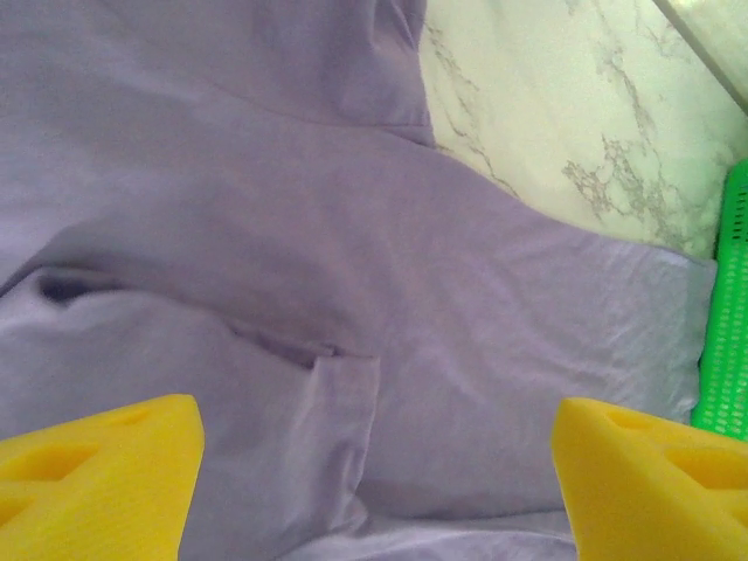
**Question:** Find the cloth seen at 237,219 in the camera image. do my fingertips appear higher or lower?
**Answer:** lower

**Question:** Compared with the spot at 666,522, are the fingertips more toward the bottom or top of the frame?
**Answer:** top

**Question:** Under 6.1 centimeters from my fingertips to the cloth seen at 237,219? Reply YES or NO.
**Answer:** NO

